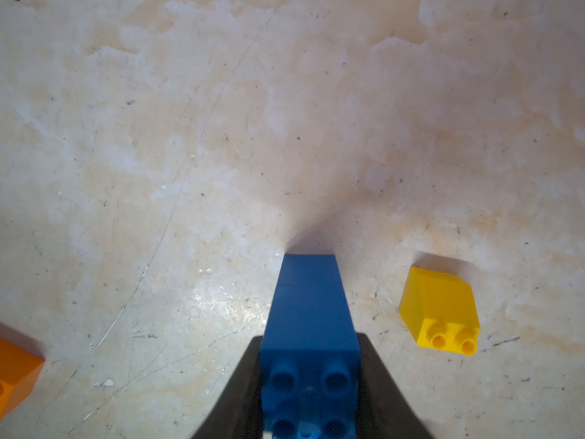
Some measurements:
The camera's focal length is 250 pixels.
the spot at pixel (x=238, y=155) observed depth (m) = 0.143
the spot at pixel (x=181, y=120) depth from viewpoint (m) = 0.141
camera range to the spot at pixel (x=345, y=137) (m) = 0.138
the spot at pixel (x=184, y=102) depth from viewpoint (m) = 0.139
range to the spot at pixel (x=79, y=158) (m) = 0.148
